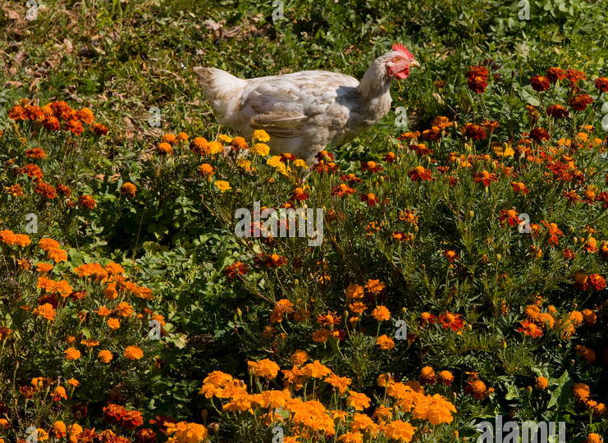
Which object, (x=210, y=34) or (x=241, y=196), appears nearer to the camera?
(x=241, y=196)

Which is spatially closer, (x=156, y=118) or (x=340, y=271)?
(x=340, y=271)

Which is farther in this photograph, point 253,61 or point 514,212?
point 253,61

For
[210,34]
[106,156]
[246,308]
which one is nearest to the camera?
[246,308]

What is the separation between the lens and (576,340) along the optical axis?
4.44 metres

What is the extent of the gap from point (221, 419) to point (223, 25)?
431 centimetres

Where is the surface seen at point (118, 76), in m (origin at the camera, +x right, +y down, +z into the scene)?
(-1.25, -0.98, 6.87)

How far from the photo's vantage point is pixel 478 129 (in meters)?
4.93

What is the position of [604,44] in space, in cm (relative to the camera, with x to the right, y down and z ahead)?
(209, -123, 719)

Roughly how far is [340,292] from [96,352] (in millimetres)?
1136

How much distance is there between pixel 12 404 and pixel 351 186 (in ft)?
6.84

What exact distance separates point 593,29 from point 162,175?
3.47 m

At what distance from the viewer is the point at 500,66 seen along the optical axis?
21.7 feet

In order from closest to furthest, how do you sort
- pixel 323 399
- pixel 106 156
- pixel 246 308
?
pixel 323 399
pixel 246 308
pixel 106 156

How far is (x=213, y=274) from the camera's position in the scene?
5.22 metres

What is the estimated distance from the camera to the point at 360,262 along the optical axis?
15.0ft

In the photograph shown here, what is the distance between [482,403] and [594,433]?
0.60 m

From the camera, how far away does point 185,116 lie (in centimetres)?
659

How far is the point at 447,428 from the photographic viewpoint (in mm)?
3853

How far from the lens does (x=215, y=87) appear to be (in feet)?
19.3

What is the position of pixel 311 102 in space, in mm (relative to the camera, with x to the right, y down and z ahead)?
(41, -669, 5730)

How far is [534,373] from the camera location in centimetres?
423

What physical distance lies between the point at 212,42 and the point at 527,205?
3.28 meters
